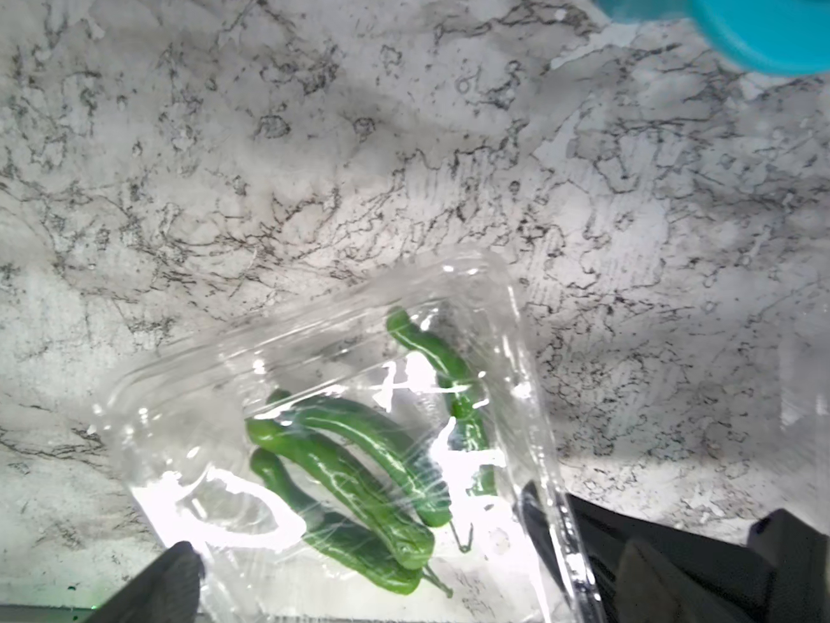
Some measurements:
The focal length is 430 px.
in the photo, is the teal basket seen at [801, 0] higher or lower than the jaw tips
higher

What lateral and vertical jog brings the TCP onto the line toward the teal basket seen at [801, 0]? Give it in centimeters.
8.4 cm to the right, 10.3 cm up

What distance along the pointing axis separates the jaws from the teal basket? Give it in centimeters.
4.5 cm

